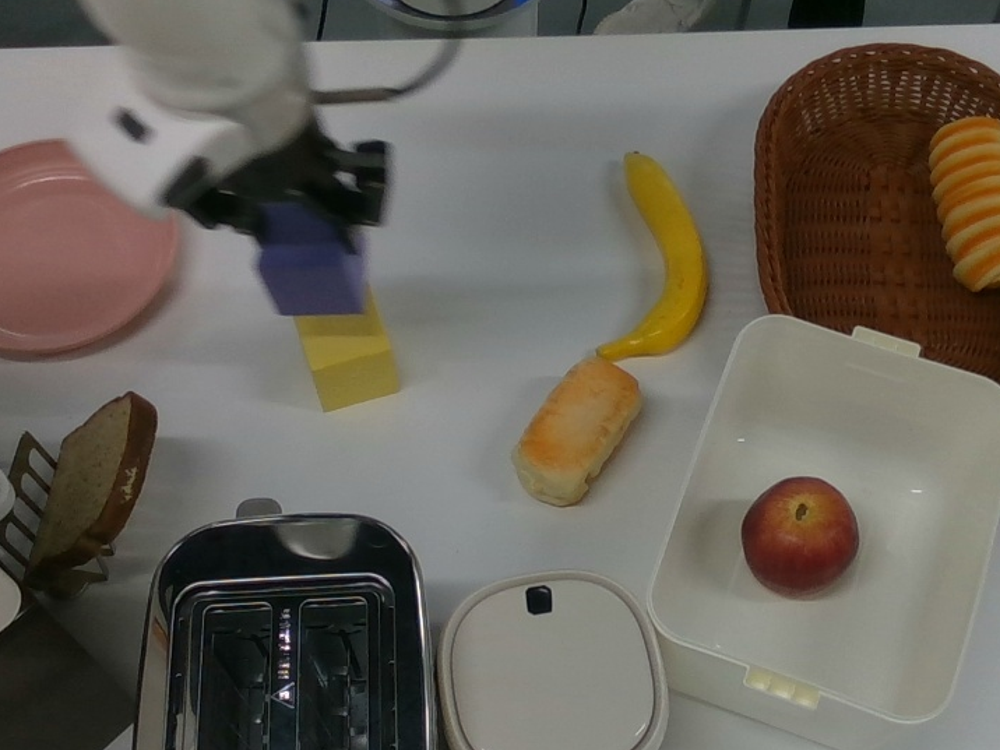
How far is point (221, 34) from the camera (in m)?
0.554
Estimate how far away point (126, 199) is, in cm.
62.0
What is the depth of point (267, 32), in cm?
58.6
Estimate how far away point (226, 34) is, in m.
0.556
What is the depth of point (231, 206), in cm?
78.4
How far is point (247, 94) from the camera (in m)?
0.602
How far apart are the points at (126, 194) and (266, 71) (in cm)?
9.4
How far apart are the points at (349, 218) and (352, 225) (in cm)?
0.6
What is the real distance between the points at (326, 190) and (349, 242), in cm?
5.3
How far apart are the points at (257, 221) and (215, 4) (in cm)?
26.7
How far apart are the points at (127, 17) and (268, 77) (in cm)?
8.3
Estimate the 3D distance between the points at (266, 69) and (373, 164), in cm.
14.0
